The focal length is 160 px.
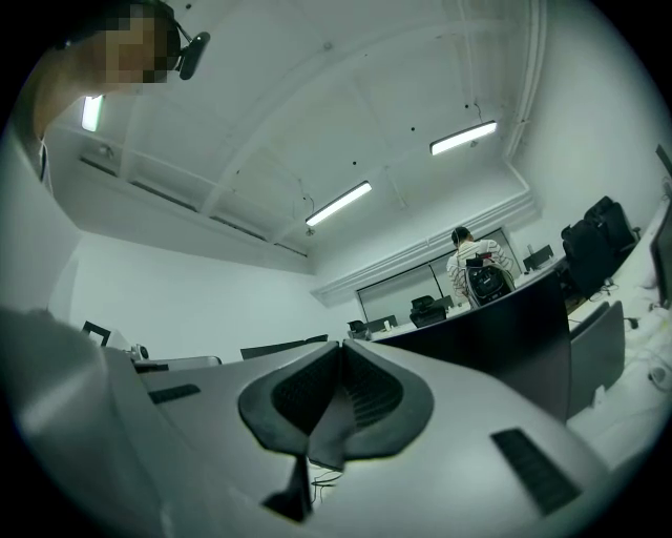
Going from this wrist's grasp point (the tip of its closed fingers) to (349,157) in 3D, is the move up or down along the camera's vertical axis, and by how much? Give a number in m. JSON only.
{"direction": "up", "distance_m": 1.730}

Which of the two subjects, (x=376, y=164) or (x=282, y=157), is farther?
(x=376, y=164)

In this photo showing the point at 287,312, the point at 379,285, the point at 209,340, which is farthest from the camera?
the point at 379,285

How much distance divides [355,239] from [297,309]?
6.504ft

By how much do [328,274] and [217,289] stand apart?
2456 millimetres

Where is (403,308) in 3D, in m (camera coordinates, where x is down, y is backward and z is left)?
(0.926, -3.196, -1.392)

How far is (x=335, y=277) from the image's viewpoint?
12.383 ft

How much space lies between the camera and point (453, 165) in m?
2.35

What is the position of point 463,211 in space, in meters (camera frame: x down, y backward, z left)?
(-0.972, -2.358, -2.261)

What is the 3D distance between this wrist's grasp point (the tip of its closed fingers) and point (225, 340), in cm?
229.9

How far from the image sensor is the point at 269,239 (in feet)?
10.99

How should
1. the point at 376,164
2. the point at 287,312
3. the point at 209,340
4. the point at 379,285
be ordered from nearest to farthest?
the point at 209,340
the point at 376,164
the point at 287,312
the point at 379,285

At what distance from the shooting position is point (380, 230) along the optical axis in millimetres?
3258

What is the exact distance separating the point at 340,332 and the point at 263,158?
12.555 feet

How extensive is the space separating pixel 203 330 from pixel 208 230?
161.8cm

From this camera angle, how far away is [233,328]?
1.83 meters

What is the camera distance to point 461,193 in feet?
7.84

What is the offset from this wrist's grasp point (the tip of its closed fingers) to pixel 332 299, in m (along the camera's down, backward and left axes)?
(0.840, -3.900, 0.161)

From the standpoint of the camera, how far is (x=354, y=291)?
3.74 metres

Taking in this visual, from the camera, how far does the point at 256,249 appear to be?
2.96 meters

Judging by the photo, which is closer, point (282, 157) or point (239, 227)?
point (282, 157)

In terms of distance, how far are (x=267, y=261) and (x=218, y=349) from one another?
189.6 cm

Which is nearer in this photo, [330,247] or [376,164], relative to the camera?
[376,164]

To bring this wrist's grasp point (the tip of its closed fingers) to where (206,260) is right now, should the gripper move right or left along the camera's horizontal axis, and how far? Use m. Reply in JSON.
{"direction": "left", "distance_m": 1.954}

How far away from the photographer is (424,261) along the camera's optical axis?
2928 mm

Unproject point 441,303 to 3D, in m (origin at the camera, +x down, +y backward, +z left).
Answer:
(0.665, -2.458, -1.800)

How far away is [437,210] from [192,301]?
4.12 meters
